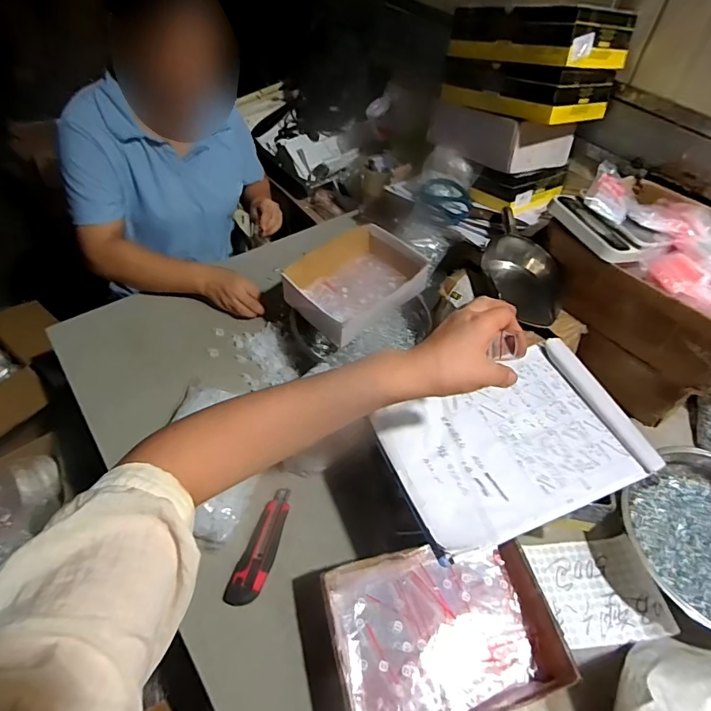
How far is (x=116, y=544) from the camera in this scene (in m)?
0.283

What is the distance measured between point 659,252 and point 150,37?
926 mm

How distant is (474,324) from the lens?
1.378 ft

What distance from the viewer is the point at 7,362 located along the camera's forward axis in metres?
1.190

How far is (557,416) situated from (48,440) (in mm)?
1023

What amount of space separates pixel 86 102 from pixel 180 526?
2.971 ft

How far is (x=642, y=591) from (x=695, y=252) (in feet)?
1.626

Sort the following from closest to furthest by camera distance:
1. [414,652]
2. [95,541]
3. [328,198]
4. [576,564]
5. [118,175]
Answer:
[95,541]
[414,652]
[576,564]
[118,175]
[328,198]

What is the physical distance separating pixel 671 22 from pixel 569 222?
0.354 metres

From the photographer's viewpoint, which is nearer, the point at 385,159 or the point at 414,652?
the point at 414,652

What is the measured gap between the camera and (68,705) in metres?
0.202

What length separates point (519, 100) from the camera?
0.788 m

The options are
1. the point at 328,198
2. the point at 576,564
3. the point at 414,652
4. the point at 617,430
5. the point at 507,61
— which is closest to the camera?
the point at 414,652

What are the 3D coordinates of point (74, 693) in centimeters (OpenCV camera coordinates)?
(-12.6, 15.2, 20.7)

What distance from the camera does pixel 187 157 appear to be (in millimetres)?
994

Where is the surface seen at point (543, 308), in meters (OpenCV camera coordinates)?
(0.319, -0.080, 0.784)

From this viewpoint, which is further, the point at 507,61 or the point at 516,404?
the point at 507,61

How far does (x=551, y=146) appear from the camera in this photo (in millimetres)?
871

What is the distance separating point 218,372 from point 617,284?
66.0 centimetres

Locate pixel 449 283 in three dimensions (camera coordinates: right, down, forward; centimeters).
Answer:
(15.6, -11.9, 76.7)

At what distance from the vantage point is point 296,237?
1108 mm

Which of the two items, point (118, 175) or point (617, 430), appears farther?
point (118, 175)

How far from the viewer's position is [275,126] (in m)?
1.402
